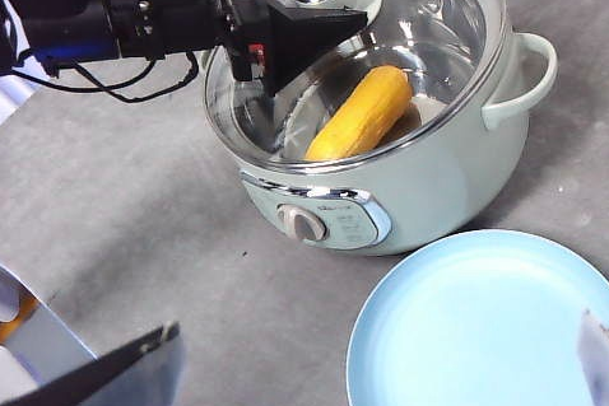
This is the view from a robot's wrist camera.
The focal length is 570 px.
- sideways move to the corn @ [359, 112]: Left: 2.1 centimetres
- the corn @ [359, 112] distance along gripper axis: 34.9 centimetres
